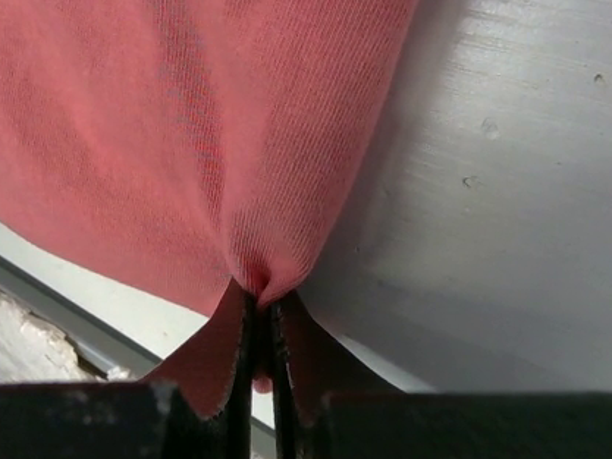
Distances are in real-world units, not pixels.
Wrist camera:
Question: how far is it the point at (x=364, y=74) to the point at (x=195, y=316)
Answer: The distance is about 10.7cm.

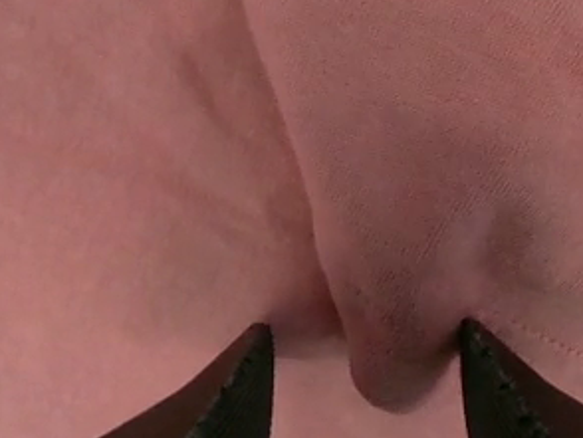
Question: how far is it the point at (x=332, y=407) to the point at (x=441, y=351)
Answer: The distance is about 2.8cm.

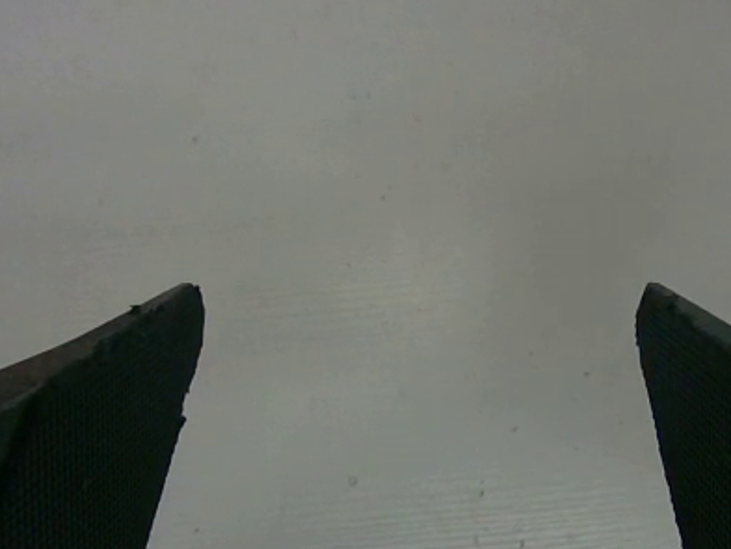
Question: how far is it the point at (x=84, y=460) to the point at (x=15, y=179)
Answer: The distance is about 30.7cm.

